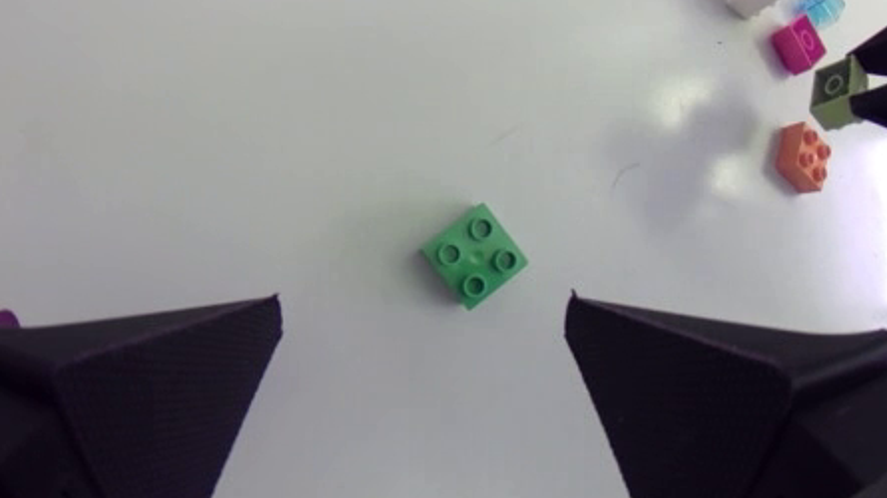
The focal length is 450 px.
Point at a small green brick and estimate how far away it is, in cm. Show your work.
Position in the image: (473, 255)
Edges: (444, 279), (506, 232)
Size in the image = sqrt((506 - 444)**2 + (279 - 232)**2) = 78 px
Actual size ~ 3.1 cm
Depth = focal length * actual size / size in the image = 450 * 3.1 / 78 = 17.9 cm
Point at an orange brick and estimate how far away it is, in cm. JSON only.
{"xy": [802, 148], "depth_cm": 19.4}
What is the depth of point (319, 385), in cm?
18.8
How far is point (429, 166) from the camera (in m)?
0.20
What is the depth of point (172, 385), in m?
0.06
